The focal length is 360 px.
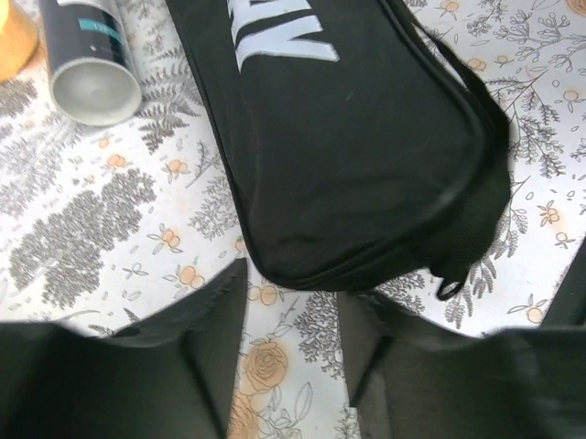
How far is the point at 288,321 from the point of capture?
8.80 inches

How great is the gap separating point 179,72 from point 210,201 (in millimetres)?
146

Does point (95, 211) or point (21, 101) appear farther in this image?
point (21, 101)

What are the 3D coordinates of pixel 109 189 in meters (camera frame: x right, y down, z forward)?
(-0.152, -0.027, 0.292)

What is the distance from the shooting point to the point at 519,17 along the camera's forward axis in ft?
0.923

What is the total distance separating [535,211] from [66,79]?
343mm

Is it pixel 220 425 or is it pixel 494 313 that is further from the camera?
pixel 494 313

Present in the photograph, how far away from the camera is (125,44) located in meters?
0.310

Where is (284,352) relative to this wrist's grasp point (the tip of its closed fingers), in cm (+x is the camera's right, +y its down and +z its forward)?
(-0.4, 6.0, 6.7)

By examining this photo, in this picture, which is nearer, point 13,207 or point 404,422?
point 404,422

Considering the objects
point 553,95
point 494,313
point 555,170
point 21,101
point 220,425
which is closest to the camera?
point 220,425

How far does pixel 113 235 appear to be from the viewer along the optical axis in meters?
0.273

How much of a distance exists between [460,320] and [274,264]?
0.138 meters

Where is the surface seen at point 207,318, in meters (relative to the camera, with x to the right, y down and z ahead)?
(-0.022, 0.024, 0.089)

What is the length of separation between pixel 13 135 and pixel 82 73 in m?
0.134

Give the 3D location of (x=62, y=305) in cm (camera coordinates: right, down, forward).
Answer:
(-16.9, 6.1, 25.8)

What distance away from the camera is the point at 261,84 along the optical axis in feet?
0.479

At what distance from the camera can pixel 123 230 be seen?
0.274 meters

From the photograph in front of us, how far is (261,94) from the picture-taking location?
0.474 ft

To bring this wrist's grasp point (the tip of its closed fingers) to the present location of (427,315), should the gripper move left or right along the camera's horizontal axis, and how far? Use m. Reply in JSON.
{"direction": "right", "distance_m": 0.080}

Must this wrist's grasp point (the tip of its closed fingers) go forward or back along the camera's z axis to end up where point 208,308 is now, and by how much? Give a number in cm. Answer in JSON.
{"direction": "back", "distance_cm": 5.7}

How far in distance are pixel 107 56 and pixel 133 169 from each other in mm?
88

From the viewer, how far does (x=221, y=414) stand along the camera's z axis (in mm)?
108

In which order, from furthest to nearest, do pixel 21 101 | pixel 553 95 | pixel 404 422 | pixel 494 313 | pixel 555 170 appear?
pixel 21 101
pixel 553 95
pixel 555 170
pixel 494 313
pixel 404 422

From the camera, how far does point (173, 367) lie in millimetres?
65

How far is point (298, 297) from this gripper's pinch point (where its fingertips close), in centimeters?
8.4
